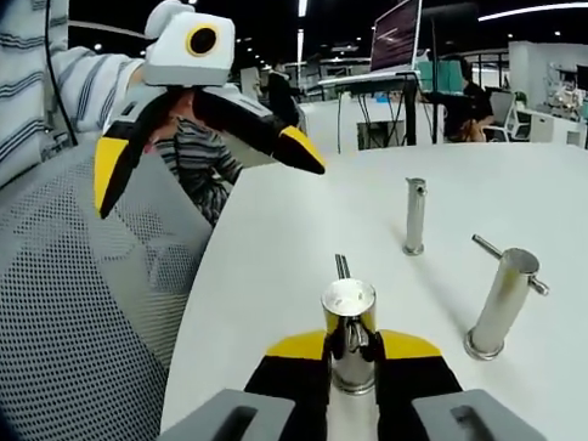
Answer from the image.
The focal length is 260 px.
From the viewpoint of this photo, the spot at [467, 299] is 142 millimetres away.
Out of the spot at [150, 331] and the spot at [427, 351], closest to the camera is the spot at [427, 351].
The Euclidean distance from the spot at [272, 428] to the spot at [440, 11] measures 2169 millimetres.
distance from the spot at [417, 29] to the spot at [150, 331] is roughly 753 millimetres
